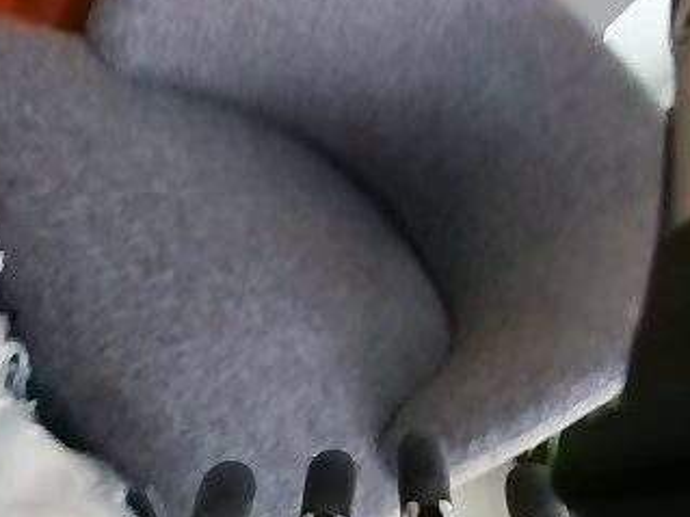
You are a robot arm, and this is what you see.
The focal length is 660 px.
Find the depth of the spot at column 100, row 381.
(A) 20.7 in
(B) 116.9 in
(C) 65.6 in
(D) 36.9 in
A
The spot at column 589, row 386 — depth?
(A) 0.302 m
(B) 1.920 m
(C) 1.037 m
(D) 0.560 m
D
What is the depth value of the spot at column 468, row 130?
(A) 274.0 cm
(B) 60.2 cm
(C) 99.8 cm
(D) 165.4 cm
C
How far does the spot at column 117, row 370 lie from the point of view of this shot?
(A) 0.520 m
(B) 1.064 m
A
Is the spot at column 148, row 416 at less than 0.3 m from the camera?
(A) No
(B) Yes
A
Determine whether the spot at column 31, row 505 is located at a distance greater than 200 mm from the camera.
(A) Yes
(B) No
A
